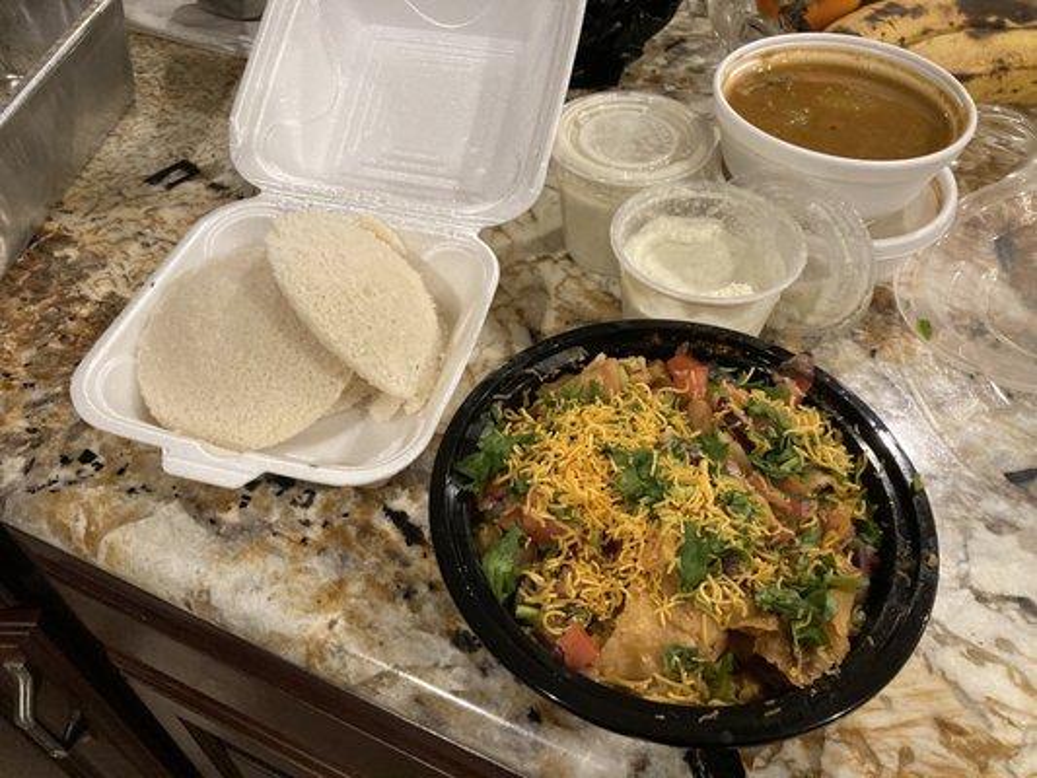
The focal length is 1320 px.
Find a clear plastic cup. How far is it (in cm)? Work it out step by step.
Location: (705, 255)
Endpoints: (613, 247), (804, 261)
Apparent span = sqrt((804 - 613)^2 + (261 - 247)^2) = 192 px
Actual span ≈ 8.3 cm
Depth = focal length * actual span / apparent span = 1320 * 8.3 / 192 = 57.1 cm
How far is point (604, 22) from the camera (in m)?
0.674
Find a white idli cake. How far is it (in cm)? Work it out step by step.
Location: (234, 358)
Endpoints: (160, 302), (316, 419)
Apparent span = sqrt((316 - 160)^2 + (419 - 302)^2) = 195 px
Actual span ≈ 7.9 cm
Depth = focal length * actual span / apparent span = 1320 * 7.9 / 195 = 53.5 cm
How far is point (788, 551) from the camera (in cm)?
47.6
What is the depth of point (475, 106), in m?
0.642
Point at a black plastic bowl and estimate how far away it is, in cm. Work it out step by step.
Location: (660, 718)
Endpoints: (438, 465), (925, 625)
Apparent span = sqrt((925 - 438)^2 + (625 - 465)^2) = 513 px
Actual span ≈ 17.9 cm
Depth = focal length * actual span / apparent span = 1320 * 17.9 / 513 = 46.1 cm
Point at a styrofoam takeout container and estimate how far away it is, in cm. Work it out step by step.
Location: (829, 168)
Endpoints: (715, 107), (962, 150)
Apparent span = sqrt((962 - 715)^2 + (150 - 107)^2) = 251 px
Actual span ≈ 10.9 cm
Depth = focal length * actual span / apparent span = 1320 * 10.9 / 251 = 57.3 cm
